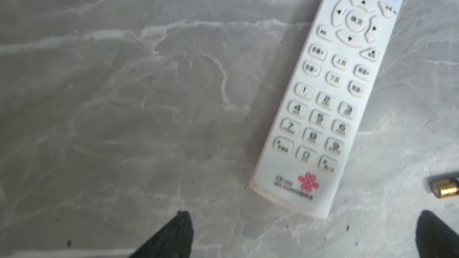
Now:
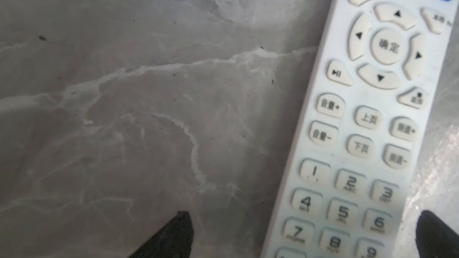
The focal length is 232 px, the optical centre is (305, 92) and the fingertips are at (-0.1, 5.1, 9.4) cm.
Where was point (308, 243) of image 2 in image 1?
[296, 134]
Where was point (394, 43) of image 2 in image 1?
[359, 19]
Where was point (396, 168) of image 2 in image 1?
[356, 96]
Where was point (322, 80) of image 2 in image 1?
[313, 36]
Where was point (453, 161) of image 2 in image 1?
[399, 110]
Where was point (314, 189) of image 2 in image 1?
[303, 101]
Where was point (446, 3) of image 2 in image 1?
[394, 0]
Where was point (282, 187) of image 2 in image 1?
[282, 100]
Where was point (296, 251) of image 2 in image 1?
[288, 140]
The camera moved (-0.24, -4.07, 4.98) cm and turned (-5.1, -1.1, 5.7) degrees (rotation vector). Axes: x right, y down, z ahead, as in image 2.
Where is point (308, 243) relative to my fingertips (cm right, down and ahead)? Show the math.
Match in image 1: (296, 134)
Lens distortion: small
Corrected for the turn = (296, 134) rotated by (5.1, 1.1, -5.7) degrees = (304, 113)
Shift in y = 113 − 243 = -130 px
Pixels from centre = 113 − 92 = 21 px
Depth = (focal length × move down − pixels from centre × move ahead) / shift = (232 × (-4.07) − 21 × 4.98) / (-130) = (-944.24 − 104.58) / (-130) = -1048.82 / (-130) = 8.1 cm
Right of the camera ≈ 0.1 cm
Down from the camera ≈ 4.9 cm
Offset = (right, down, depth) − fingertips = (0.1, 4.9, 8.1) − (-0.1, 5.1, 9.4) = (0.2, -0.2, -1.3) cm
Is that point where the fingertips would close? yes
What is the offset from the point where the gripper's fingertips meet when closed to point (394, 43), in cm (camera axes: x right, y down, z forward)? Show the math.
Match in image 1: (359, 19)
Lens distortion: small
Corrected for the turn = (359, 19) rotated by (5.1, 1.1, -5.7) degrees = (357, -10)
Shift in y = -10 − 43 = -53 px
Pixels from centre = -10 − 92 = -102 px
Depth = (focal length × move down − pixels from centre × move ahead) / shift = (232 × (-4.07) − (-102) × 4.98) / (-53) = (-944.24 − (-507.96)) / (-53) = -436.28 / (-53) = 8.2 cm
Right of the camera = (x − centre x) × depth / focal length = (394 − 305) × 8.2 / 232 = 3.1 cm
Down from the camera = (y − centre y) × depth / focal length = (43 − 92) × 8.2 / 232 = -1.7 cm
Offset = (right, down, depth) − fingertips = (3.1, -1.7, 8.2) − (-0.1, 5.1, 9.4) = (3.2, -6.8, -1.2) cm
Is that point where the fingertips would close? no
